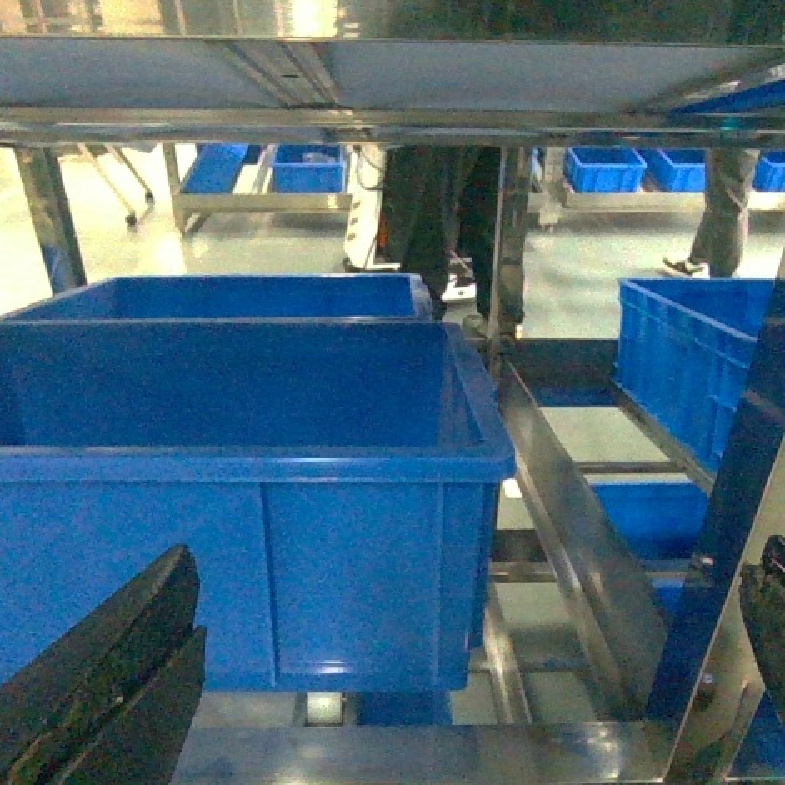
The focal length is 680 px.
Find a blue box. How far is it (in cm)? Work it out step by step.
Pixel: (329, 294)
Opposite edges: (54, 298), (429, 296)
Size in the image = √((429 − 54)² + (298 − 296)²) = 375 px
Real size ≈ 48.7 cm
Depth = focal length × real size ÷ size in the image = 680 × 48.7 ÷ 375 = 88.3 cm
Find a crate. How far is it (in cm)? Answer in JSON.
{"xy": [47, 409], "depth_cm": 69.4}
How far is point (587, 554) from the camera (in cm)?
56.2
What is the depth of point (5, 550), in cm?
38.1
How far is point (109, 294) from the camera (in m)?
0.972
